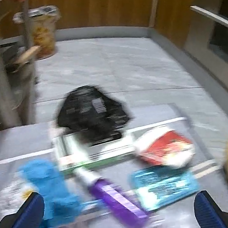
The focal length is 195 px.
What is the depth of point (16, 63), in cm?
56.0
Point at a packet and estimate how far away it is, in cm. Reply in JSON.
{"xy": [163, 186], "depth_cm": 28.5}
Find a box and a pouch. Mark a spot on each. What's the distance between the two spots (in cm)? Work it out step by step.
Box: at (94, 153), depth ≈ 30.6 cm
Pouch: at (163, 148), depth ≈ 30.1 cm
Gap in the image plane ≈ 11.0 cm
Depth gap = 30.6 - 30.1 = 0.5 cm
Straight-line distance = sqrt(gap in the image plane^2 + depth gap^2) = sqrt(11.0^2 + 0.5^2) = 11.0 cm
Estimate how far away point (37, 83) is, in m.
0.87
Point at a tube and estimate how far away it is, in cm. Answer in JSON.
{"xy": [116, 202], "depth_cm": 24.7}
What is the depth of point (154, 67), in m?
1.05
